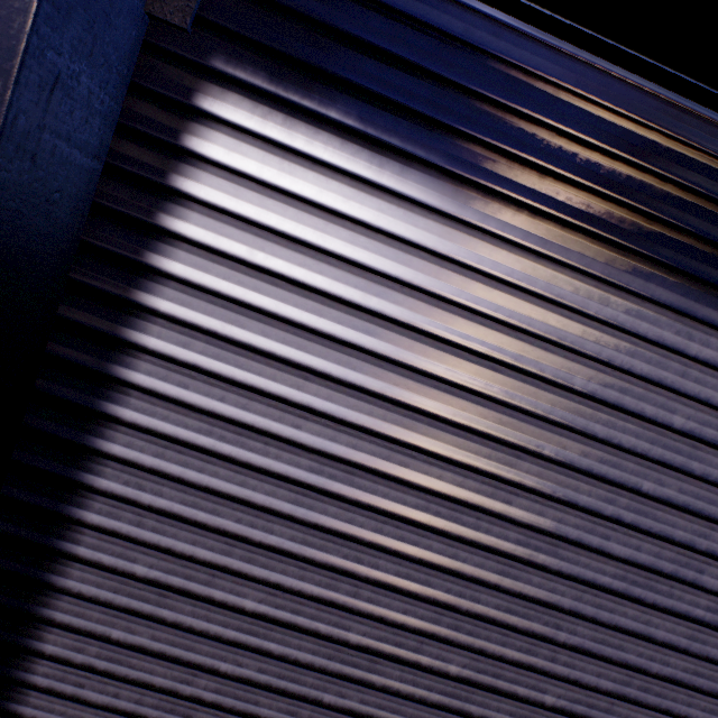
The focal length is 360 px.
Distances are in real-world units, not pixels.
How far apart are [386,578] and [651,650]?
44.5 inches

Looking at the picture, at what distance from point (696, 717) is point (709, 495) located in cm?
96

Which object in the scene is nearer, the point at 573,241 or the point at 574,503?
the point at 573,241

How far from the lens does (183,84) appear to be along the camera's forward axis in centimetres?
118

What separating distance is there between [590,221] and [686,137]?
444mm

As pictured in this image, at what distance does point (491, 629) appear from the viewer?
1.41 meters

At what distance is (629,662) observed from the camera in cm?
145

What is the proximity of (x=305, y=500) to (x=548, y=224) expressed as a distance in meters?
1.33

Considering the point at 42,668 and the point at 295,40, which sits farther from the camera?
the point at 42,668

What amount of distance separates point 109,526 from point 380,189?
1554 millimetres

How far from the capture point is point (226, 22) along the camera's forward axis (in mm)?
1167

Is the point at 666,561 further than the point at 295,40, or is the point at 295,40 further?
the point at 666,561

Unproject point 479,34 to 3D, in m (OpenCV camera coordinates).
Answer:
(0.41, -1.10, 1.21)

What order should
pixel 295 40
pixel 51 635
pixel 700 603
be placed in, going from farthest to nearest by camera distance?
pixel 700 603, pixel 51 635, pixel 295 40

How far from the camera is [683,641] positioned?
1.45 metres

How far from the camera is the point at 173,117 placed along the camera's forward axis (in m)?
1.19

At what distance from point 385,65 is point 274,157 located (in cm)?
48

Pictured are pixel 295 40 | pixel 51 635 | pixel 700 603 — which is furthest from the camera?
pixel 700 603

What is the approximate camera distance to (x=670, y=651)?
4.78 ft

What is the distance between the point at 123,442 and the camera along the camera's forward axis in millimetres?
1283

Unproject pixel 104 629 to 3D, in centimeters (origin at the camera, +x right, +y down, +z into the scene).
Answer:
(-95, 102, 135)

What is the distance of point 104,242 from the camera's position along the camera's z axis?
122 centimetres

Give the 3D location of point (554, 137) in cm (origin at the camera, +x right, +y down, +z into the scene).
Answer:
(68, -77, 125)
